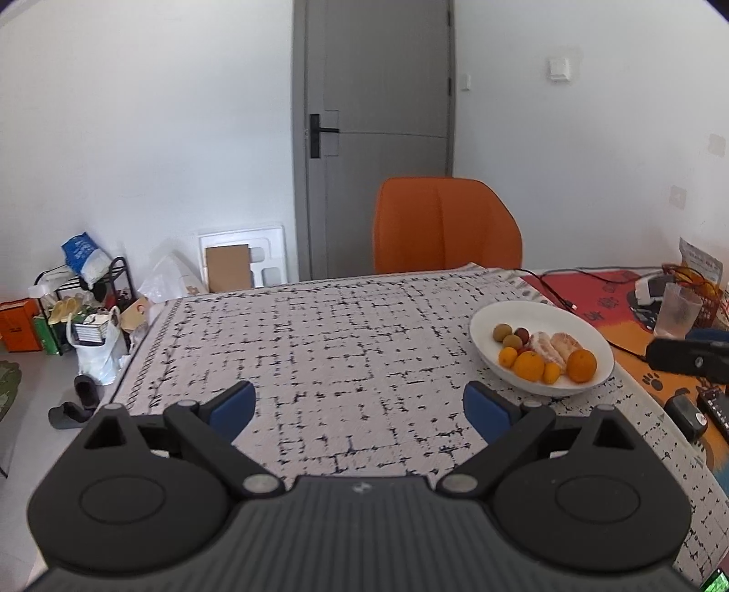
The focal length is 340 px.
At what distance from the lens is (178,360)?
1.317ft

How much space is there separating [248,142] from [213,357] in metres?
1.44

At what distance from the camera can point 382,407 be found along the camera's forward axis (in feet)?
1.13

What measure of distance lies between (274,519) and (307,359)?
0.37 m

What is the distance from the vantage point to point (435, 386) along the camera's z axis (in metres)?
0.37

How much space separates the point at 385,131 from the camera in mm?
1615

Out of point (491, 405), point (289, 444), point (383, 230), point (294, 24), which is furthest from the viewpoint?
point (294, 24)

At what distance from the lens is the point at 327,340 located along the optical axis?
17.55 inches

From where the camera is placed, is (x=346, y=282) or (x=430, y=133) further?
(x=430, y=133)

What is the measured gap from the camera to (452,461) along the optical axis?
27.9cm

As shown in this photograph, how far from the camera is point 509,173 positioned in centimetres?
130.3

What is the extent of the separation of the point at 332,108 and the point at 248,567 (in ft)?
5.87

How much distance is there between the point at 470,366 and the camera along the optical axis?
40.2 centimetres

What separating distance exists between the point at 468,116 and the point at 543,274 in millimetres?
1233

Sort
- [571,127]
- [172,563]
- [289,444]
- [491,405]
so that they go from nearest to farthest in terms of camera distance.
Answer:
[172,563] < [491,405] < [289,444] < [571,127]

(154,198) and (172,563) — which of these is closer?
(172,563)

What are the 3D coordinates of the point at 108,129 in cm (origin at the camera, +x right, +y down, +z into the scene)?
(-133.6, -92.2, 123.2)

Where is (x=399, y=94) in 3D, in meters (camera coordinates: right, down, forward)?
(0.198, -1.100, 1.537)

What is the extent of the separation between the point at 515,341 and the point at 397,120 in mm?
1570

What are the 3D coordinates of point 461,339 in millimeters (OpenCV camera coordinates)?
(138, 49, 455)

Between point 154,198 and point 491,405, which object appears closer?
point 491,405

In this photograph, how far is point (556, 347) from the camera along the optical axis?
1.340 ft

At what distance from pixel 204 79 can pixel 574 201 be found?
1.73 meters
